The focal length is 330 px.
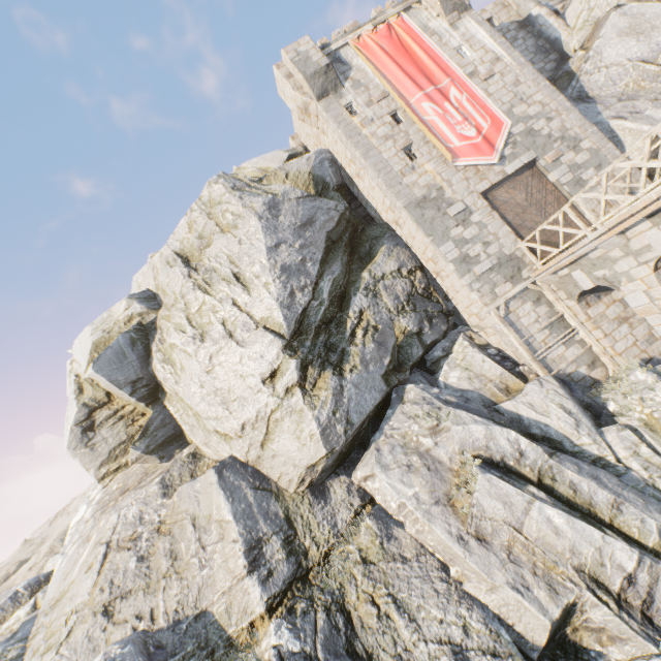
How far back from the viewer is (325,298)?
13070 mm

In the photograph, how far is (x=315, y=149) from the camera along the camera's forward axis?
726 inches

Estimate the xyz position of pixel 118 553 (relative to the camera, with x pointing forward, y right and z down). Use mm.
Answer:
(12000, -7706, 8081)

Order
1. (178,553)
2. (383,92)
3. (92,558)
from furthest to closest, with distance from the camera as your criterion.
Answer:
(383,92), (92,558), (178,553)

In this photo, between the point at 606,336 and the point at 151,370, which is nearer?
the point at 606,336

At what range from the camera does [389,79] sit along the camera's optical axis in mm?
15000

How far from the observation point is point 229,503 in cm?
1137

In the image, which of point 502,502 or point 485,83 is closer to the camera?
point 502,502

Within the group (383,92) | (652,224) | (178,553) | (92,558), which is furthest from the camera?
(383,92)

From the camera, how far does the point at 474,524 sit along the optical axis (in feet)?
30.0

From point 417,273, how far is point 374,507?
9.61 meters

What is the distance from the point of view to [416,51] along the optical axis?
1532 cm

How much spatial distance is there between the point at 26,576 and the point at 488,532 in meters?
35.7

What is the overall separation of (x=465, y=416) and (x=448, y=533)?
343 centimetres

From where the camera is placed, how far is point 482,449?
33.4ft

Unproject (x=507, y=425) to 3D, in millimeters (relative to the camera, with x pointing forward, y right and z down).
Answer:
(11023, 5908, 3152)

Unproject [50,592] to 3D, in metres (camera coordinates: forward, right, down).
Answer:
(12.84, -10.90, 10.17)

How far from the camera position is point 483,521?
9102mm

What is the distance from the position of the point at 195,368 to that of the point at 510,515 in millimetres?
11984

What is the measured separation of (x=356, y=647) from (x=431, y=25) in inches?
948

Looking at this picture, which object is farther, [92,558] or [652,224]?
[92,558]

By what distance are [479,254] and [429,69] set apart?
9186mm

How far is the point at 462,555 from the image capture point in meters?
8.82
